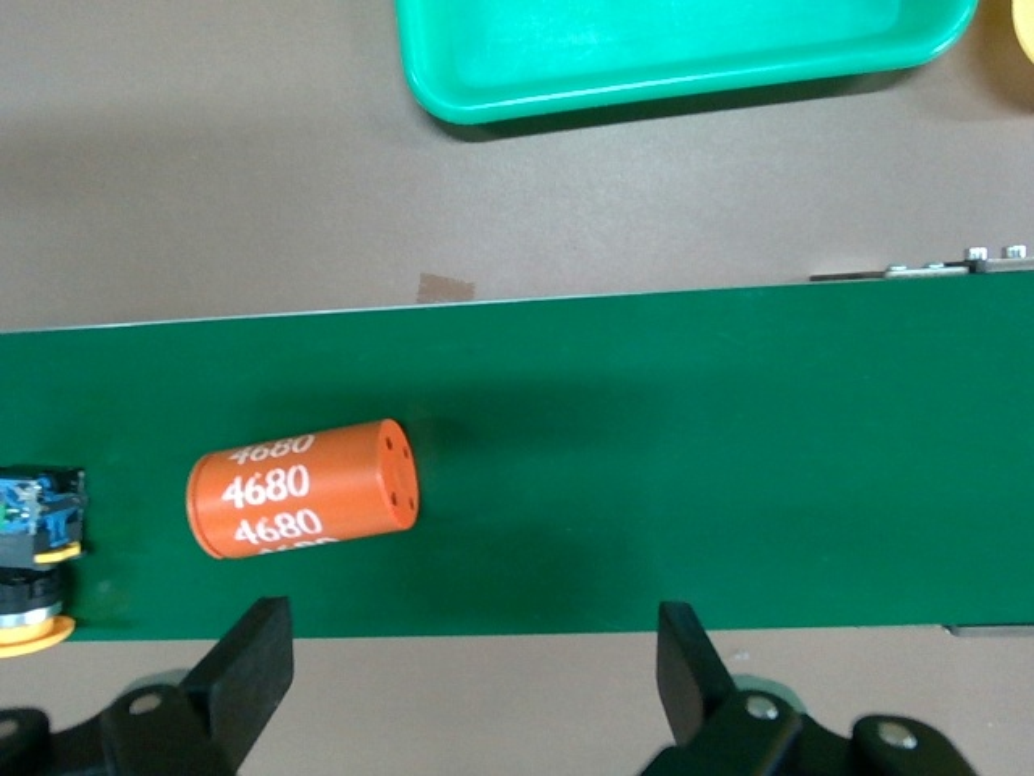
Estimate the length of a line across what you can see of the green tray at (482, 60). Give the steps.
Physical size ≈ 23.2 cm
Edges: (403, 62), (923, 62)
Size in pixels = 923 − 403 = 520 px
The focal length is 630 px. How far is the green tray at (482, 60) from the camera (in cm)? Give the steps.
Distance = focal length × physical size ÷ size in pixels = 630 × 23.2 ÷ 520 = 28.1 cm
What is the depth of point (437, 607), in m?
0.278
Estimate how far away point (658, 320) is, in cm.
25.1
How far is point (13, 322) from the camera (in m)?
0.344
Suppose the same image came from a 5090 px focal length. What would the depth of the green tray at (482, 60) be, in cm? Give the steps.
Distance = focal length × physical size ÷ size in pixels = 5090 × 23.2 ÷ 520 = 227.1 cm
